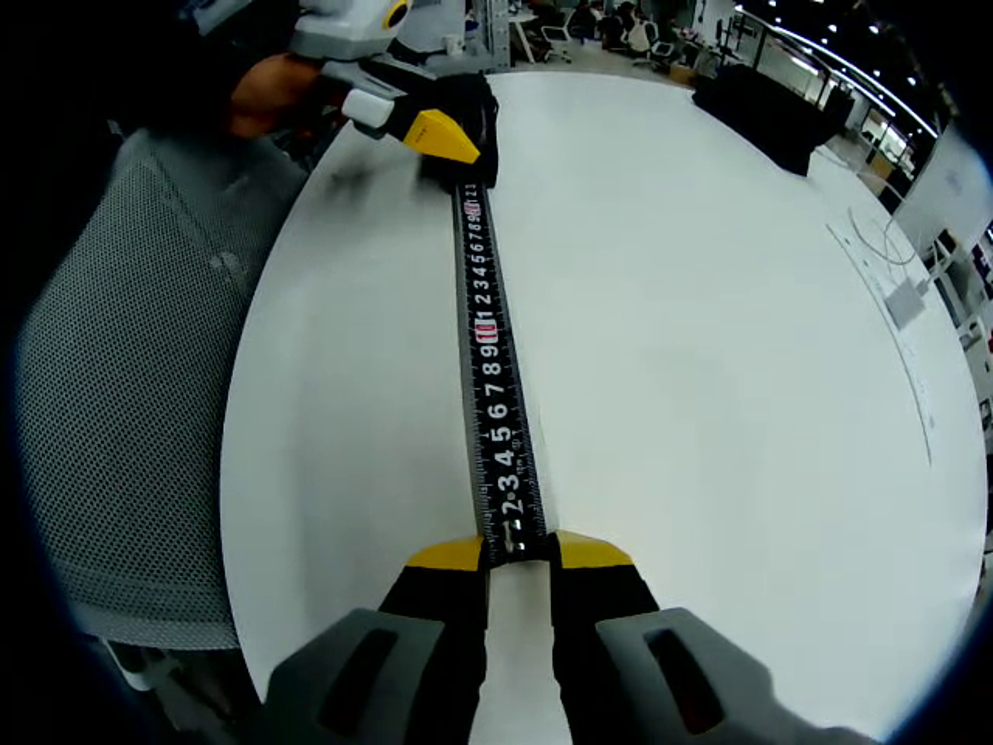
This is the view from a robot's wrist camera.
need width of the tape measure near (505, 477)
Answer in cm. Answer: 2.4
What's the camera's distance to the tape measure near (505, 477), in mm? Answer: 124
